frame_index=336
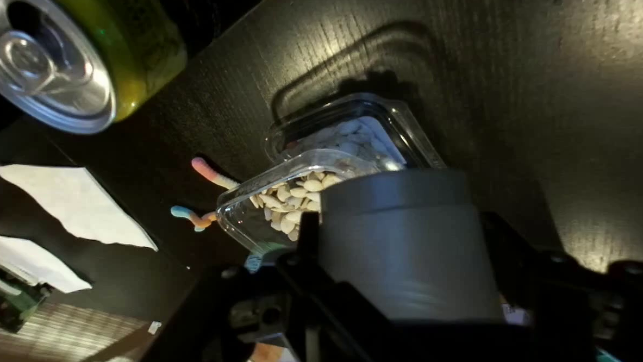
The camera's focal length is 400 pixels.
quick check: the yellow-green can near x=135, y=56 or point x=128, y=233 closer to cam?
The yellow-green can near x=135, y=56
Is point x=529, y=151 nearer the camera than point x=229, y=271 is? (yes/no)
No
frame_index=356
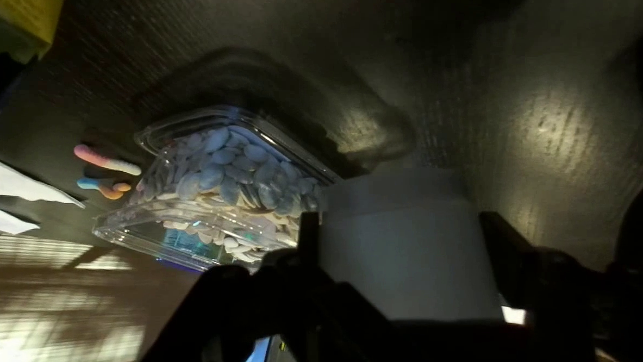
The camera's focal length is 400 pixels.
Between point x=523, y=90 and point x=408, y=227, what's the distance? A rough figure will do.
95 millimeters
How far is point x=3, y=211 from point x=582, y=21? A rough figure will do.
957 millimeters
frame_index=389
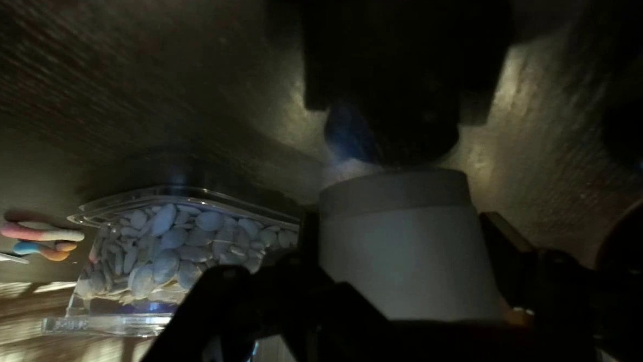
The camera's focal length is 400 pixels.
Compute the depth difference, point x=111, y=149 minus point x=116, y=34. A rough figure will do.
67 millimeters
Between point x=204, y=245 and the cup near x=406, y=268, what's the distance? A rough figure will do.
144 millimeters
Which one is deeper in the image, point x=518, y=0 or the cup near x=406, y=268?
The cup near x=406, y=268
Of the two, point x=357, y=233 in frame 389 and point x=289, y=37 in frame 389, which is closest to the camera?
Point x=289, y=37 in frame 389
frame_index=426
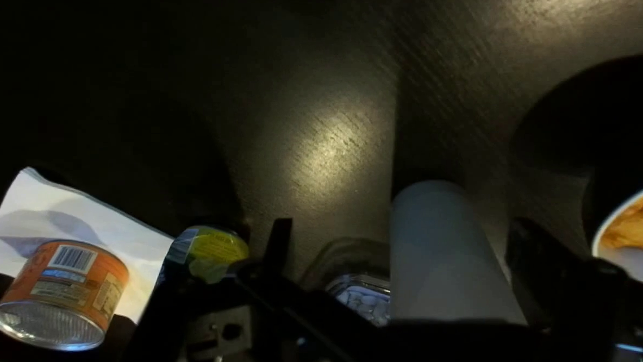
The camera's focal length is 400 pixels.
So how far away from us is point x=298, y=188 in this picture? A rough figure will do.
304 millimeters
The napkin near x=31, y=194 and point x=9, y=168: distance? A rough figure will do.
25 millimeters
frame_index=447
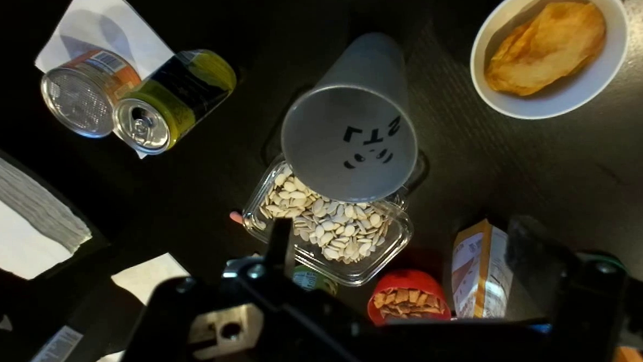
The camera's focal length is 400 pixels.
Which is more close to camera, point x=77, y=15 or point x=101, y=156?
Point x=77, y=15
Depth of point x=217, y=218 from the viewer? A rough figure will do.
619 millimeters
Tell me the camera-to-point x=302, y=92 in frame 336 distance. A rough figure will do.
286 millimeters
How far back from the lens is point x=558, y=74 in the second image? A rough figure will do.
155 millimeters
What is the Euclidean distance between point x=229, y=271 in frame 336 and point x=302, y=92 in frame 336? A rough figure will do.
194 millimeters
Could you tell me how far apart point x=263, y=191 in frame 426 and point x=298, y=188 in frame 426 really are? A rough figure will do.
28 millimeters
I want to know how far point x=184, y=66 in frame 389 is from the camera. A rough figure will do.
108 millimeters
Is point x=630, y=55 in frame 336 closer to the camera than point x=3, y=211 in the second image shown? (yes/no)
Yes
